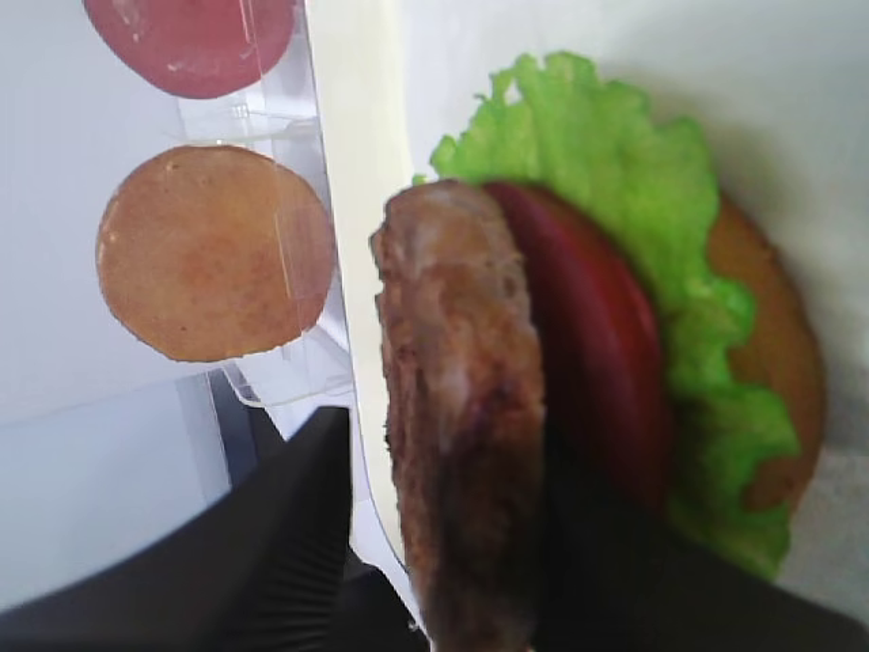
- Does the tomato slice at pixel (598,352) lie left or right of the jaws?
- Right, no doubt.
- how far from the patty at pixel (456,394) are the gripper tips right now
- Estimated at 3 cm.
